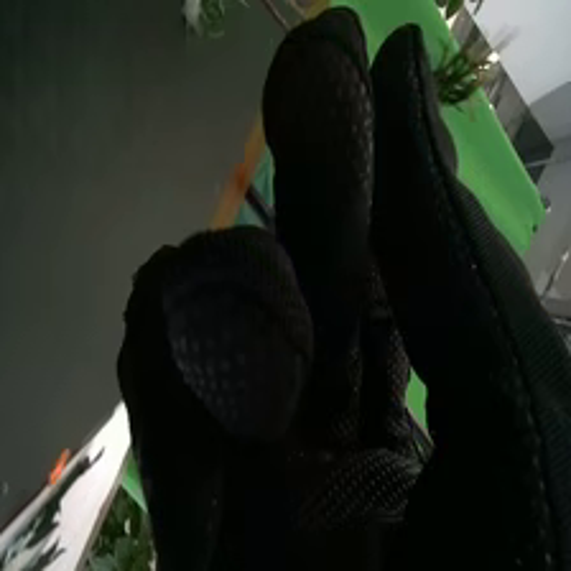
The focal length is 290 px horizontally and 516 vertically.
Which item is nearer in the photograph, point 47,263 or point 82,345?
point 47,263

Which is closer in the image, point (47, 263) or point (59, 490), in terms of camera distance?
point (47, 263)

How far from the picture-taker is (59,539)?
0.271 metres

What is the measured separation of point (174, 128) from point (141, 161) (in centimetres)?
2.5

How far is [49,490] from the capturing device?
20.4 cm

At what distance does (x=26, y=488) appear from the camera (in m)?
0.172

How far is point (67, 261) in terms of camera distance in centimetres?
13.1

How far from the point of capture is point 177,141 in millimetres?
177

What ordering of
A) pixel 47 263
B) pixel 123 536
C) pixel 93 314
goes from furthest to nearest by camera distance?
pixel 123 536 → pixel 93 314 → pixel 47 263

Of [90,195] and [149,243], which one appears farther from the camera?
[149,243]

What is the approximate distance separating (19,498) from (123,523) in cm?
297.9

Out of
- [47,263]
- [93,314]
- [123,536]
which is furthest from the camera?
[123,536]

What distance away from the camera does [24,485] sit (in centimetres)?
16.7

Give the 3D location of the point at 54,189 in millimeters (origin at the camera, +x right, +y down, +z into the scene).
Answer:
(-91, -21, 111)

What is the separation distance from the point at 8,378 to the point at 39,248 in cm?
3.9

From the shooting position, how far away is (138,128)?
0.462 ft

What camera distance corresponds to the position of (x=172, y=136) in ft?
0.556

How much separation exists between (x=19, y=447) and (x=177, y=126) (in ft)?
0.416

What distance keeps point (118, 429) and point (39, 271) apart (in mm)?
213

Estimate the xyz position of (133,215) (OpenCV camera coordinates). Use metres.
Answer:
(-0.088, -0.022, 0.164)

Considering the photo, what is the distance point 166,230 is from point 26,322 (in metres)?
0.094

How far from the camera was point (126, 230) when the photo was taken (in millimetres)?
163

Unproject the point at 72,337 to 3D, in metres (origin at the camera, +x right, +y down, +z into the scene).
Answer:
(-0.119, 0.017, 0.157)
